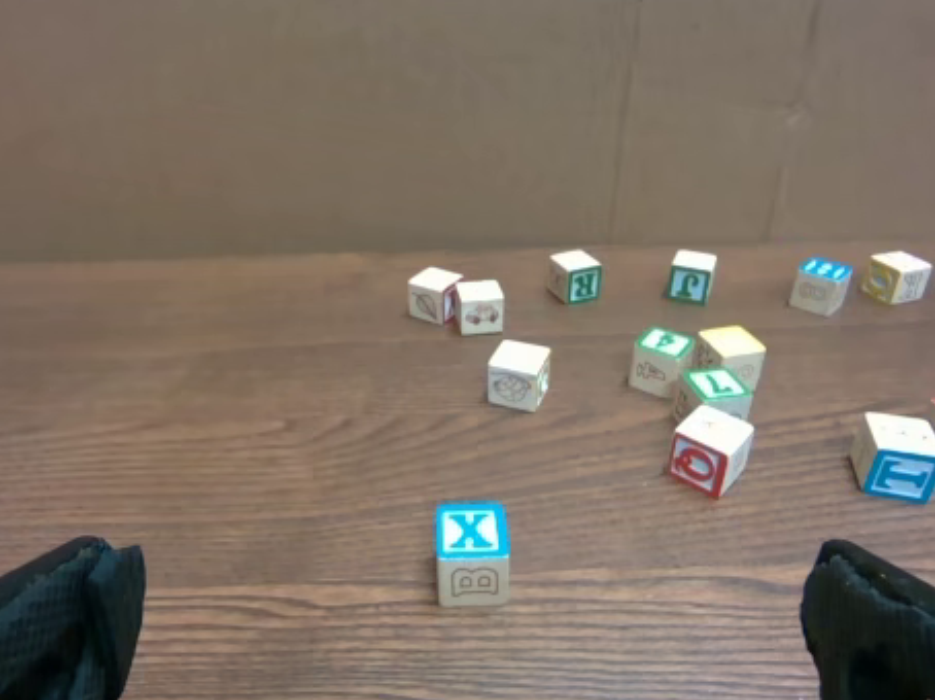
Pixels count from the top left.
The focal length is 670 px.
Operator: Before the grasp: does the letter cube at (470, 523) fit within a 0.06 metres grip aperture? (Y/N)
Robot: Y
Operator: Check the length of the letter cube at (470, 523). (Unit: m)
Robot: 0.043 metres
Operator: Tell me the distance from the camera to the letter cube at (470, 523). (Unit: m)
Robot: 0.280 metres
